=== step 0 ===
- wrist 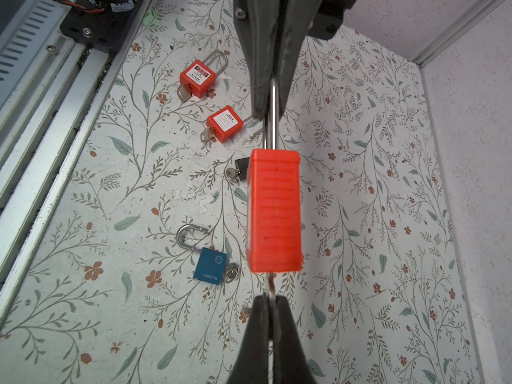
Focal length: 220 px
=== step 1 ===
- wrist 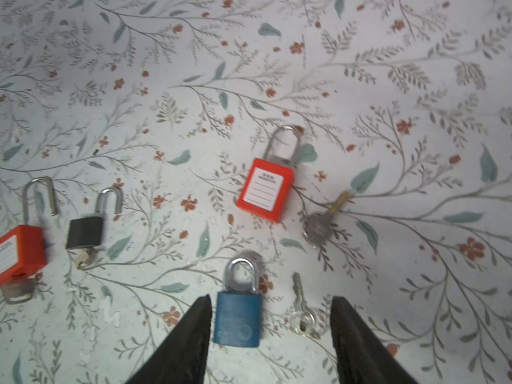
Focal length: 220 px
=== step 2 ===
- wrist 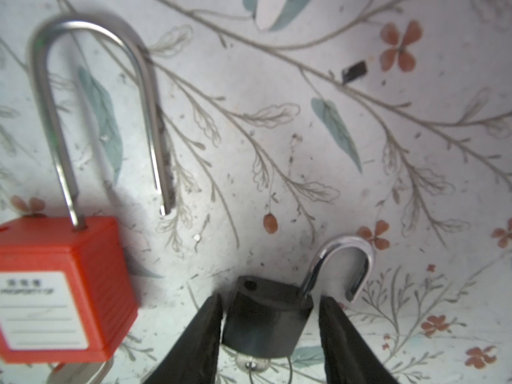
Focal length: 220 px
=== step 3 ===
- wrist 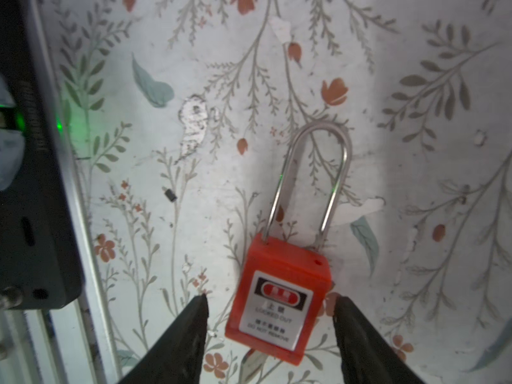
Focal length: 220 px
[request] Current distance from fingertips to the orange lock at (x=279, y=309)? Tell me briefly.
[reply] Approximately 0.6 cm.
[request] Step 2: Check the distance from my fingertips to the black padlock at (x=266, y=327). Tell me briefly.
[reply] About 1.1 cm.
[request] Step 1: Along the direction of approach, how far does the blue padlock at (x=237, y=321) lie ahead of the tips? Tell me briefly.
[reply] Roughly 4.4 cm.
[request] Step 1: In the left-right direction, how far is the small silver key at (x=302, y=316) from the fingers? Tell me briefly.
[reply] Estimate: 2.6 cm right.
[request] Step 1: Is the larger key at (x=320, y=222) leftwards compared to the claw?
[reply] No
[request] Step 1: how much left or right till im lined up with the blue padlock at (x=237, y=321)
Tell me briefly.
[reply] 2.5 cm left, approximately.
